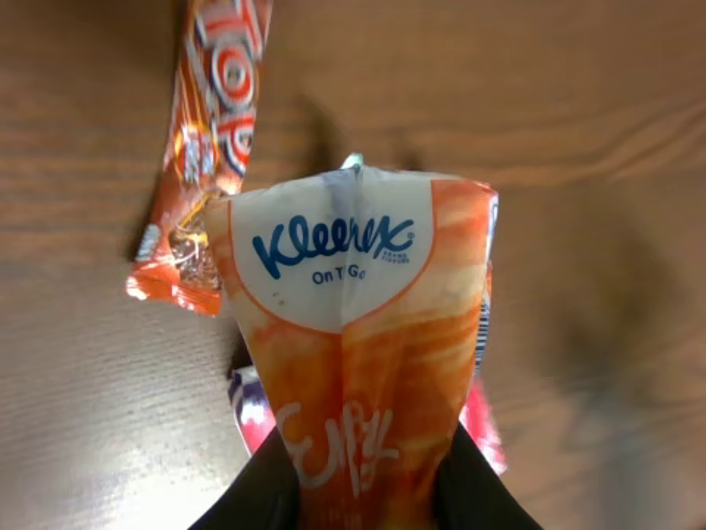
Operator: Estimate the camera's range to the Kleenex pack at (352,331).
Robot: around 2.7in
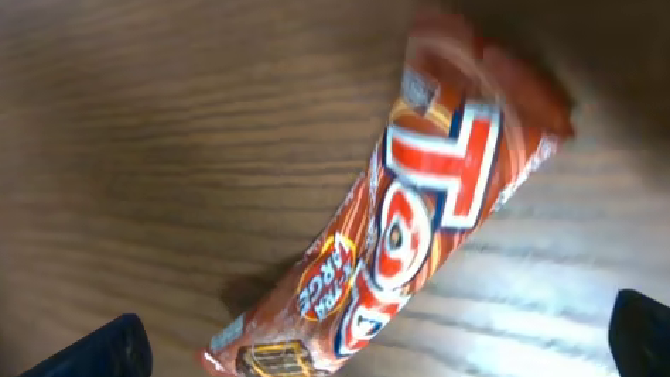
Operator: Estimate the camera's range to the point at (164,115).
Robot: around 8.1in
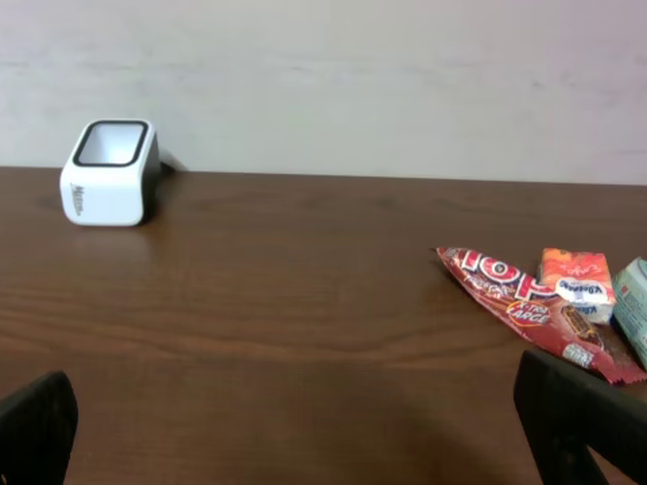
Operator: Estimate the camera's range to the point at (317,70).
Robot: around 21.2in
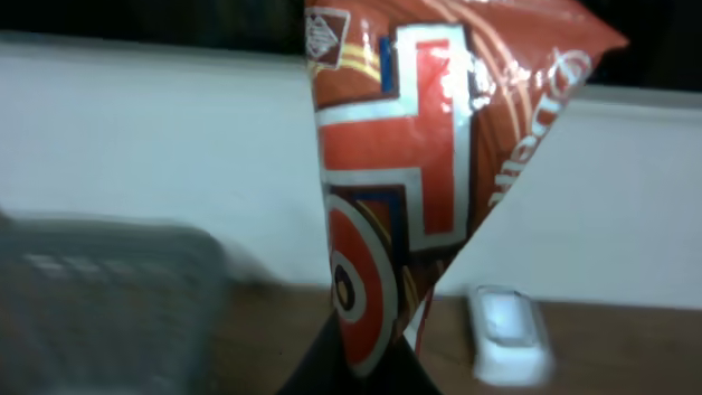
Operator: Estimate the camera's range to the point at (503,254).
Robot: around 23.0in
